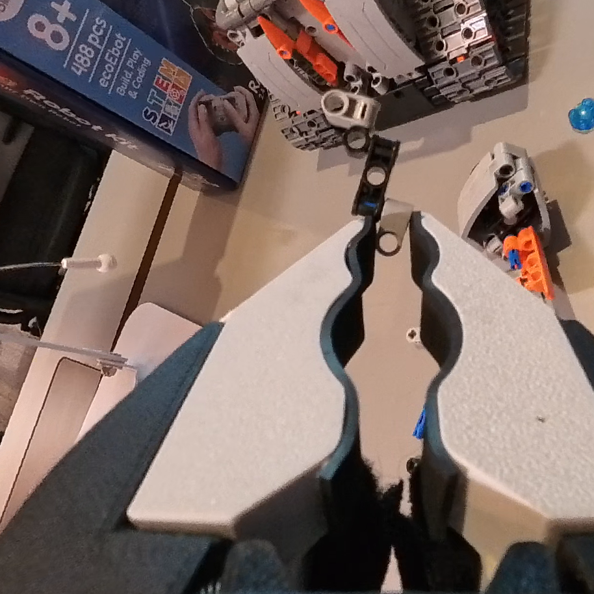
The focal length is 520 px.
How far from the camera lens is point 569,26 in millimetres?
248

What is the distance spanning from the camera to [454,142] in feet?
0.936

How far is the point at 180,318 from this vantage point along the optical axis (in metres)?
0.431

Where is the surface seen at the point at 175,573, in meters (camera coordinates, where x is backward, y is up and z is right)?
(-0.063, -0.030, -0.012)

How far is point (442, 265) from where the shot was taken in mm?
106

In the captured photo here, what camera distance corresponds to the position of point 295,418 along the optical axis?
0.257 ft

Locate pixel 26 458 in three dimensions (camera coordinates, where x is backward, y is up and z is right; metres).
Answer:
(-0.555, -0.148, -0.241)

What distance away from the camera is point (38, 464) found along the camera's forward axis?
21.00 inches

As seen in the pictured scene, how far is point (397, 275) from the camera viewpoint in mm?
290

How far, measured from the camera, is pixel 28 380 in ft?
2.005

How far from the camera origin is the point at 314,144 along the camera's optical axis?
347 mm
